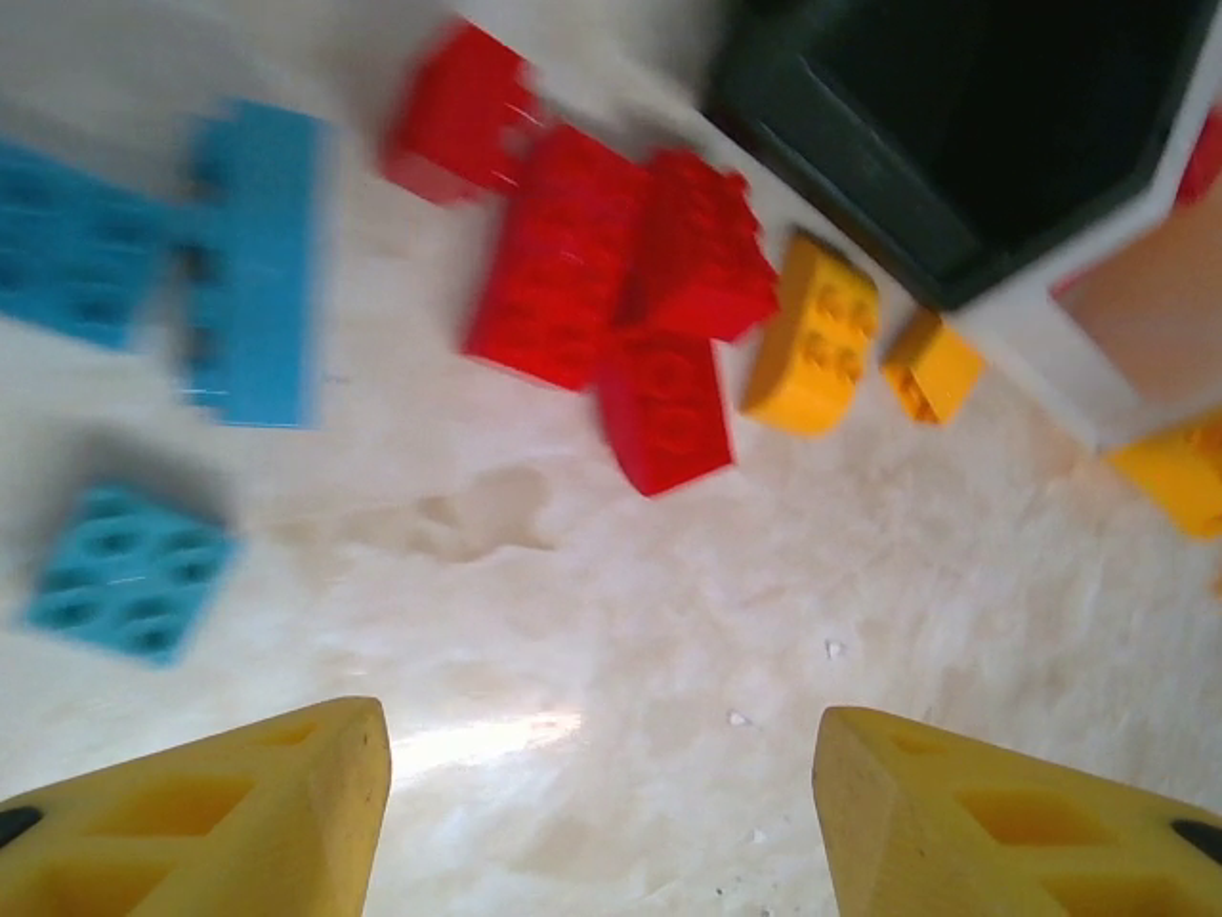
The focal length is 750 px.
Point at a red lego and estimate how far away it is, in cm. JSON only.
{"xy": [659, 392], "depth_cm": 21.1}
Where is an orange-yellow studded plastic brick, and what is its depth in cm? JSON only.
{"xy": [808, 371], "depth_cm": 24.2}
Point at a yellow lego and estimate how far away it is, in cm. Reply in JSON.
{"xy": [930, 367], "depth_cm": 27.7}
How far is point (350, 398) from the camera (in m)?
0.192
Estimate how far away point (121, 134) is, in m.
0.160
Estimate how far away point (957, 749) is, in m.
0.077
